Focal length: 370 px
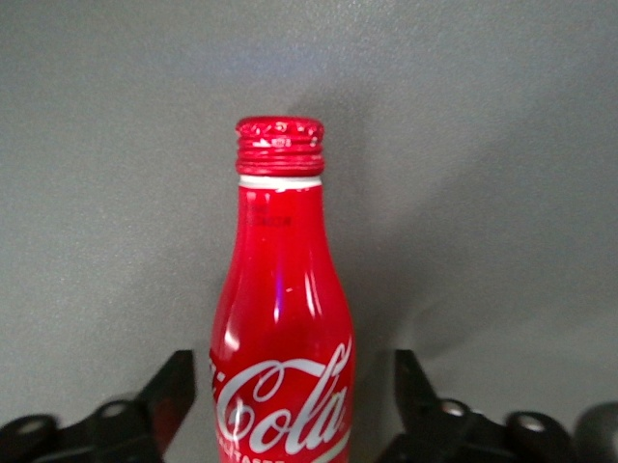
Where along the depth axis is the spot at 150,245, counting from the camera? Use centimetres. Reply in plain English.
Approximately 15.4 centimeters.
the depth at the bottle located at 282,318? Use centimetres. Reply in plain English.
10.7 centimeters or so.
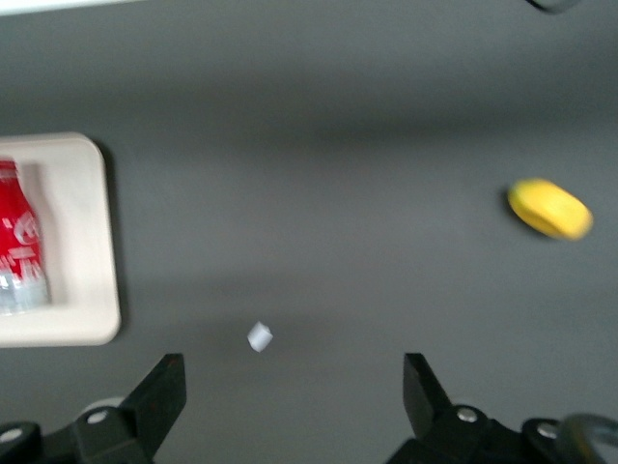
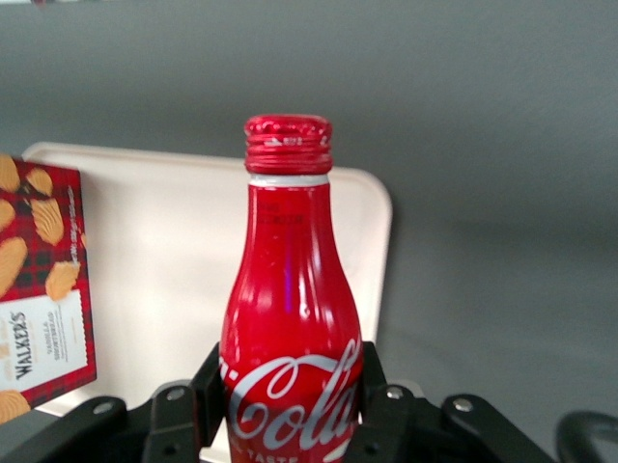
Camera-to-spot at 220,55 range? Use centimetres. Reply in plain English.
I'd estimate 33.5 centimeters.
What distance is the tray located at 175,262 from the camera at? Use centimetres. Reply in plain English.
About 34.4 centimeters from the camera.
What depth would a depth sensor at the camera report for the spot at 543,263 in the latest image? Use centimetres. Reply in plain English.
It's 27.5 centimeters away.
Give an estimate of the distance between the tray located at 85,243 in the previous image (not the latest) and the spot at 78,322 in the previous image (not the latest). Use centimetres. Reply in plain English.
About 10.6 centimeters apart.
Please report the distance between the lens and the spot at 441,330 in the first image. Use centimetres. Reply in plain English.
Close to 15.7 centimeters.
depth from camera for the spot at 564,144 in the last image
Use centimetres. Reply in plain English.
It's roughly 27.4 centimeters from the lens.
